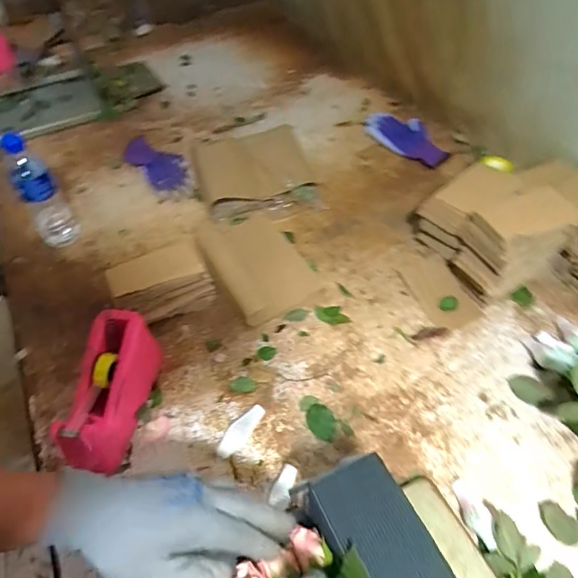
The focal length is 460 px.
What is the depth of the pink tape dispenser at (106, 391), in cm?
61.2
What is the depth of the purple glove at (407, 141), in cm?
102.9
